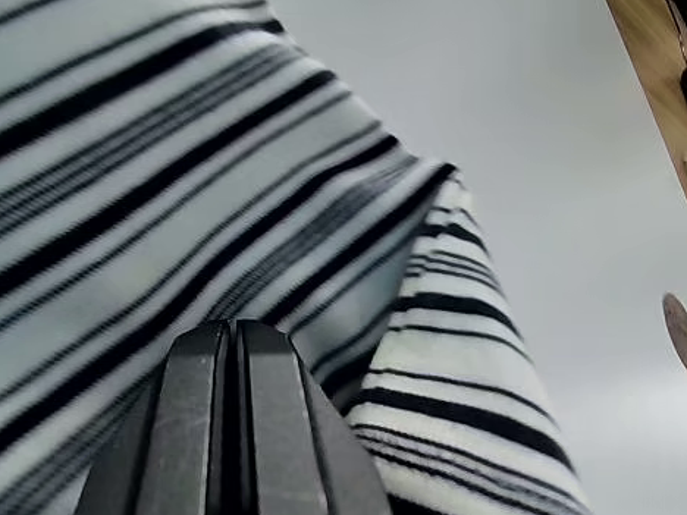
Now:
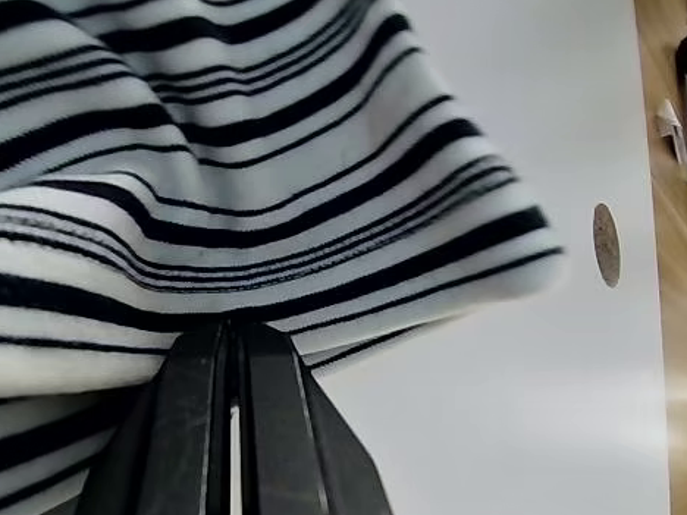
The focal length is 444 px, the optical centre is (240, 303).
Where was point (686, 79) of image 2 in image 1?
out of view
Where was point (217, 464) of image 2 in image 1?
on the gripper
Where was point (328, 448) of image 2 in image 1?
on the gripper
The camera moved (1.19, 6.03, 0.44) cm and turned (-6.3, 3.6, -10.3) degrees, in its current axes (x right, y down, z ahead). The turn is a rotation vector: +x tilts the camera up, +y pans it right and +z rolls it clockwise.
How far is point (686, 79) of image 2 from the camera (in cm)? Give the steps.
Match in image 1: out of view, so can't triangulate
Estimated depth ≈ 47.8 cm
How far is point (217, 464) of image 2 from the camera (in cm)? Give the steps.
Match in image 1: it moves with the camera, so can't triangulate
Estimated depth ≈ 6.2 cm
